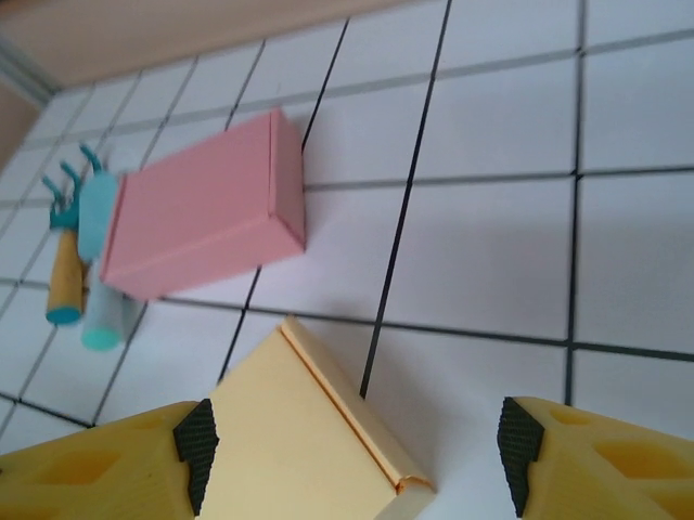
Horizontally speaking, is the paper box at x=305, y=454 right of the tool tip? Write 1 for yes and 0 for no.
0
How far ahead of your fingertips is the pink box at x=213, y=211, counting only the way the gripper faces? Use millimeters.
207mm
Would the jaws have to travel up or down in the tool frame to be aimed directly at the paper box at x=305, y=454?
down
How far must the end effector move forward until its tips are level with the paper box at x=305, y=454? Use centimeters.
6.3cm
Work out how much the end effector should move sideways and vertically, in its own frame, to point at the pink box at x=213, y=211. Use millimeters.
93mm to the left, then 25mm down
